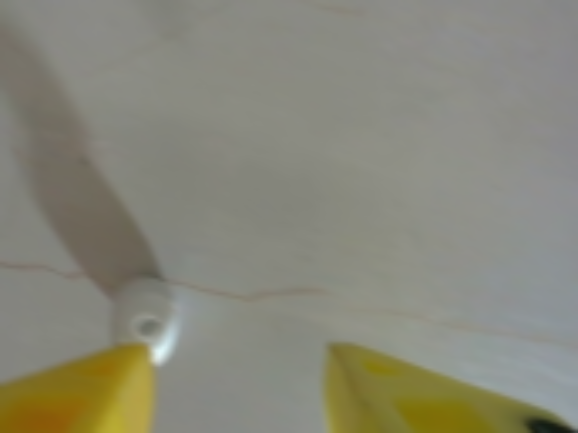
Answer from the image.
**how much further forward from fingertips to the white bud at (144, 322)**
Roughly 1.5 centimeters ahead of the tips.

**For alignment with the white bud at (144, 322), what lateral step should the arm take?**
Maybe 2.1 centimeters to the left.

